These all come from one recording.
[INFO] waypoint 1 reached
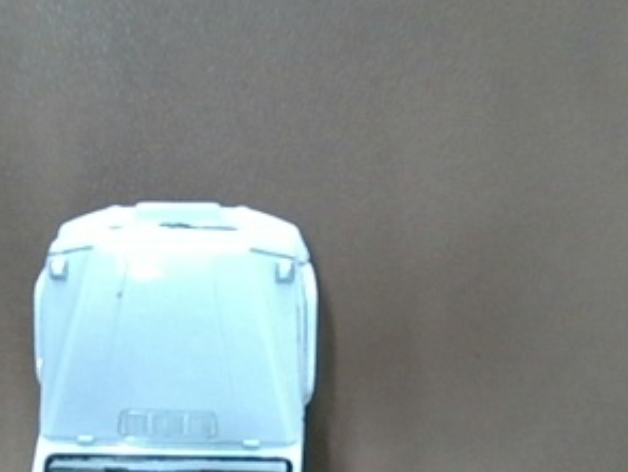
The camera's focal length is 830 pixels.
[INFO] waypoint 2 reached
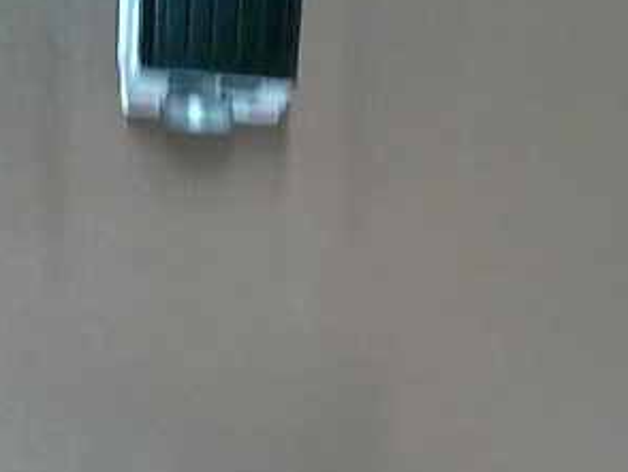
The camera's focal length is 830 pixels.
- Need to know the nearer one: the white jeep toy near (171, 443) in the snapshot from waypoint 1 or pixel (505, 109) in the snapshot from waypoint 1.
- The closer one is the white jeep toy near (171, 443) in the snapshot from waypoint 1.
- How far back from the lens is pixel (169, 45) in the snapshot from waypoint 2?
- Estimated at 0.225 meters.
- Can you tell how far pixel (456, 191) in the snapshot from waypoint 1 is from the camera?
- 0.169 meters or so.
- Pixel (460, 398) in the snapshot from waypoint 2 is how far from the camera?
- About 0.300 meters.
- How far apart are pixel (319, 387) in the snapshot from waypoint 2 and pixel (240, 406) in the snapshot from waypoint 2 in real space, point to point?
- Roughly 0.028 meters in a straight line.
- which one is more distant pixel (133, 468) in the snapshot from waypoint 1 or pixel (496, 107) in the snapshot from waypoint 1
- Pixel (496, 107) in the snapshot from waypoint 1 is further.
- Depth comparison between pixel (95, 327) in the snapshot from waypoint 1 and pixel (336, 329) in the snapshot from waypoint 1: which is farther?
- Pixel (336, 329) in the snapshot from waypoint 1 lies farther out.
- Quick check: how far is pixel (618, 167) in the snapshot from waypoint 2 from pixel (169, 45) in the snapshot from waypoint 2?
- About 0.169 meters, straight-line.
